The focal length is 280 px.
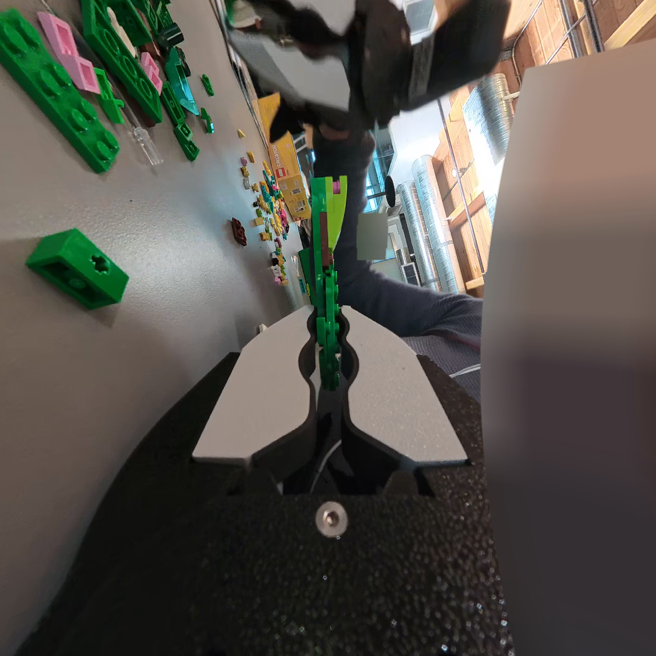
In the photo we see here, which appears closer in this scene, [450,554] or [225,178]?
[450,554]

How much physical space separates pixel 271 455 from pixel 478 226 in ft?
18.39

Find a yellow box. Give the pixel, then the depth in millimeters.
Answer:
[287,177], 628 millimeters

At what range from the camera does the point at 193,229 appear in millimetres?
144

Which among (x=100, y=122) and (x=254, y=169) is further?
(x=254, y=169)

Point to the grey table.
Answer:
(160,220)

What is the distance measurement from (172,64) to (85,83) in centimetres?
10.0

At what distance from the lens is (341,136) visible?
28.6 cm

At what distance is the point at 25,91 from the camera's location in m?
0.07

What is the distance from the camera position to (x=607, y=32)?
223.5 cm

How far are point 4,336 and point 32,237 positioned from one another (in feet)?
0.08

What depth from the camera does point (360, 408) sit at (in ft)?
0.25

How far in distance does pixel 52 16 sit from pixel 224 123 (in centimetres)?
23.4

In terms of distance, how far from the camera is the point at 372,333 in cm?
10.5

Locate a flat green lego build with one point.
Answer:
[326,248]

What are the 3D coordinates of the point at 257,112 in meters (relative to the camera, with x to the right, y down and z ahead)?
(-0.147, -0.447, 0.570)

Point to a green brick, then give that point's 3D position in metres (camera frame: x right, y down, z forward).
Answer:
(78, 270), at (-0.055, -0.013, 0.061)

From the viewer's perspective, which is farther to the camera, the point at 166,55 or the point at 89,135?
the point at 166,55

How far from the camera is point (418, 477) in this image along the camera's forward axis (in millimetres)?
62

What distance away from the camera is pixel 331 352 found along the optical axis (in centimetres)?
11.4

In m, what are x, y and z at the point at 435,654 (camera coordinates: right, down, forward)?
(0.014, 0.043, 0.036)
